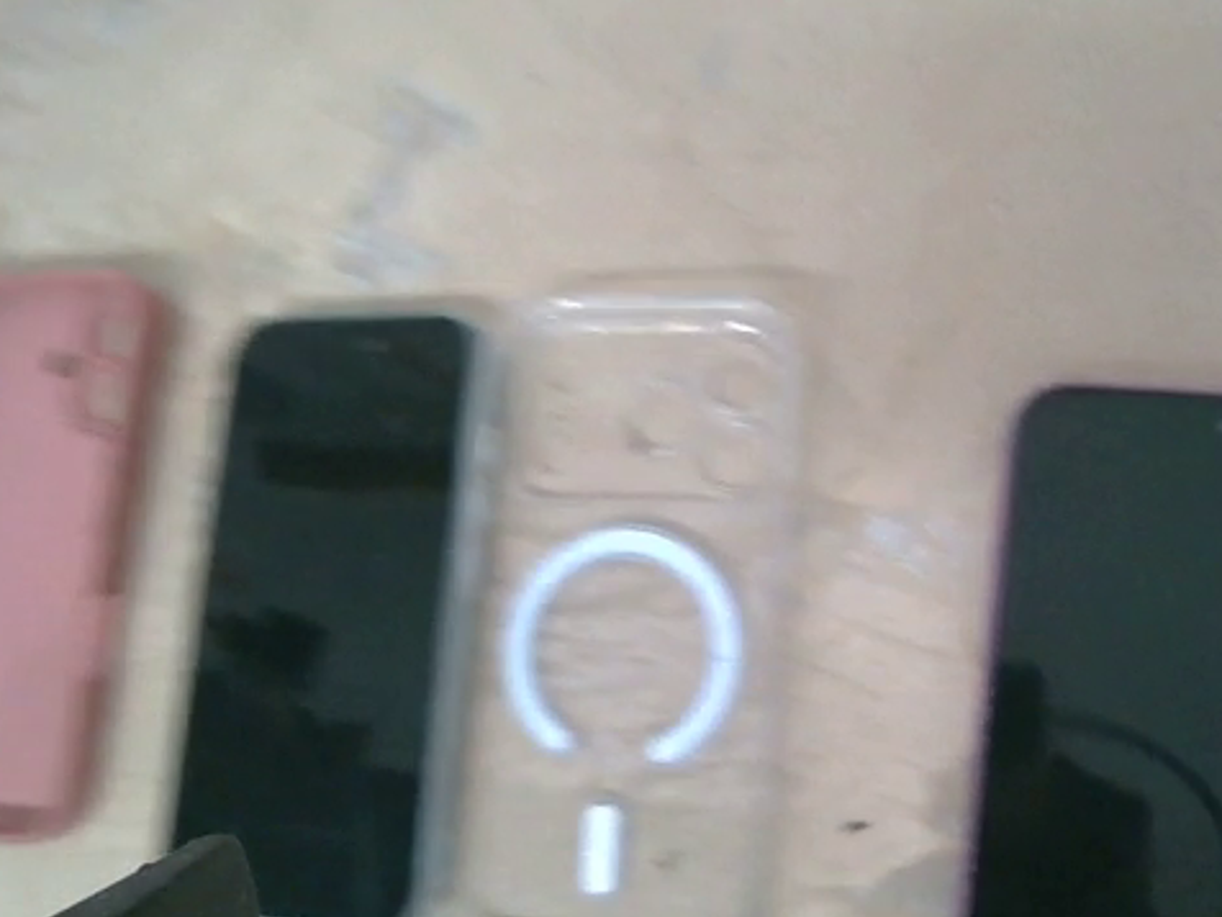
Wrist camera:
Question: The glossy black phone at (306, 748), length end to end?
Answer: about 5.7 inches

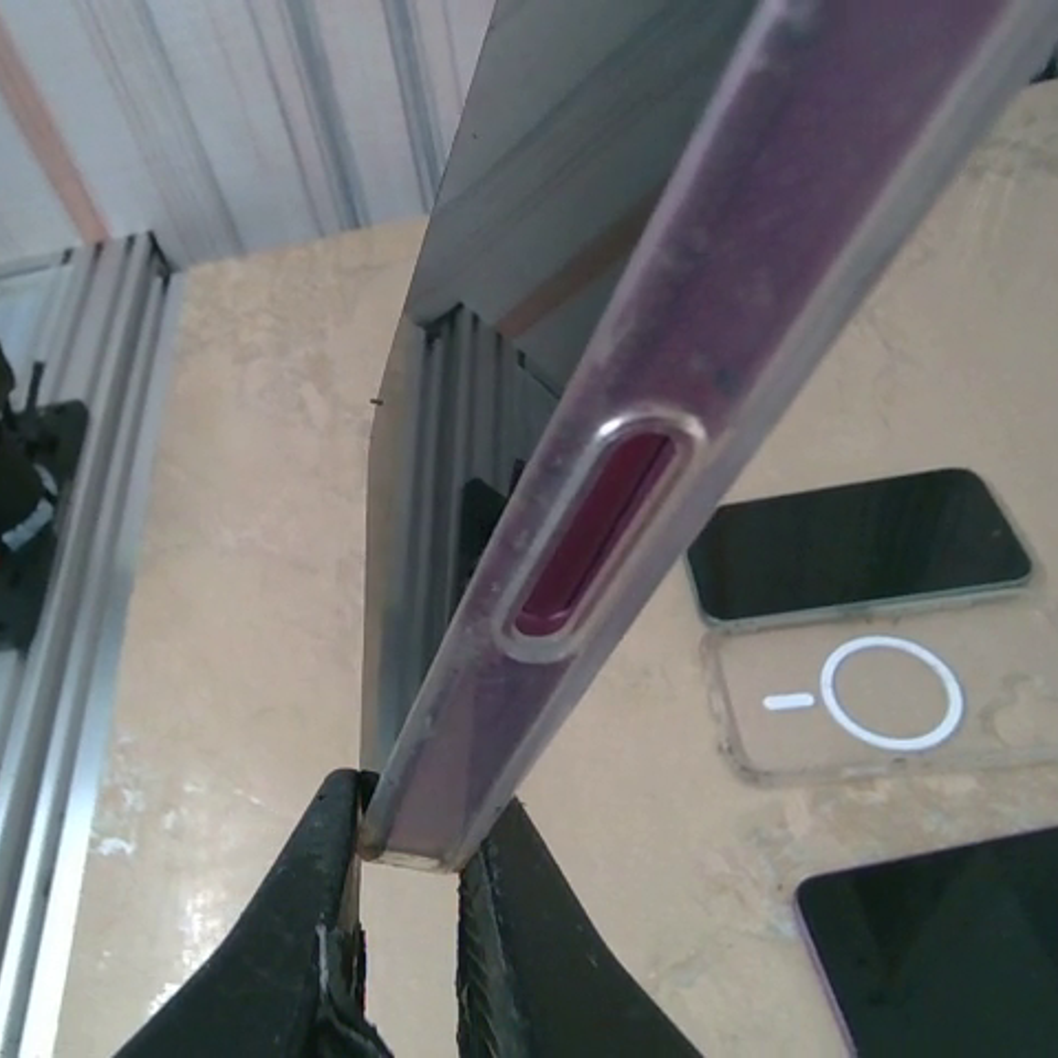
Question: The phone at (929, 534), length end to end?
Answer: about 5.8 inches

